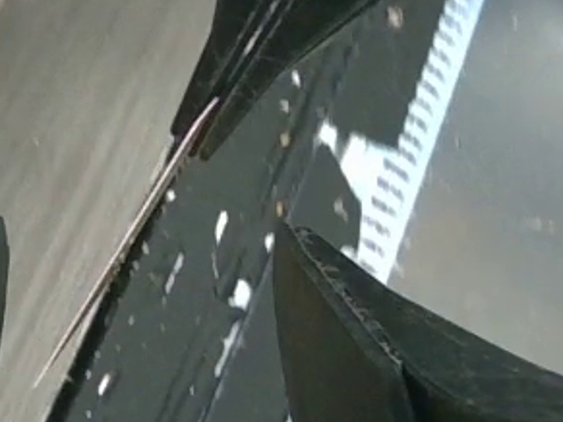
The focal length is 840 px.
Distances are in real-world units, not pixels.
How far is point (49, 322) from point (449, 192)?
23.2 cm

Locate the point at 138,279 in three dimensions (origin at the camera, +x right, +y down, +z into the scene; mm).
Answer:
(-66, 31, 380)

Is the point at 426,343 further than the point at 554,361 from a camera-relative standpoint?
No

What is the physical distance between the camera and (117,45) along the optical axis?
38.4cm

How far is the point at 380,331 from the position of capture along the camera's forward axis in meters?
0.09

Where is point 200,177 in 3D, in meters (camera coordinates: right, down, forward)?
(-0.040, -0.017, 0.400)

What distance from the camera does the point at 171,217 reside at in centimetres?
39.1

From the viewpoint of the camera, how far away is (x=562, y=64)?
1.741ft

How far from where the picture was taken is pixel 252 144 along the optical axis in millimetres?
416

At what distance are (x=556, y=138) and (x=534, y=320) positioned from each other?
108 millimetres

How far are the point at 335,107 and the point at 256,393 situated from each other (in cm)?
14.9

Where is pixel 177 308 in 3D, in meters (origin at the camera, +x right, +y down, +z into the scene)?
(-0.049, 0.044, 0.388)

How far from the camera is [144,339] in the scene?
37.9cm

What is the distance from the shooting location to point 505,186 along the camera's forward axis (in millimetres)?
498

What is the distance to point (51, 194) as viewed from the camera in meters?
0.36

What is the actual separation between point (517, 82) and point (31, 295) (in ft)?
1.02

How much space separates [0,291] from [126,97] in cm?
25.8

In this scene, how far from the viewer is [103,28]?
381 millimetres

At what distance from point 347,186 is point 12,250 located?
0.17 m
